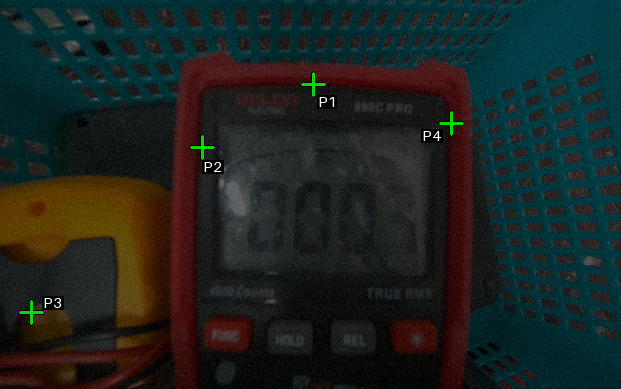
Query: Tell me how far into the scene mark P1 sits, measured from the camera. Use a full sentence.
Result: The camera depth at mark P1 is 6.4 cm.
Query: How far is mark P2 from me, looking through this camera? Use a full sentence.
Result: Relative to the camera, mark P2 sits at a depth of 6.4 cm.
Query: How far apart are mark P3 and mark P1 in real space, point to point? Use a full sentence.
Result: The distance from mark P3 to mark P1 is 10.8 cm.
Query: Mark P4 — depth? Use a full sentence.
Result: The picture puts mark P4 at a depth of 6.5 cm.
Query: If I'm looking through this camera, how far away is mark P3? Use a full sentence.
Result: The camera depth at mark P3 is 7.9 cm.
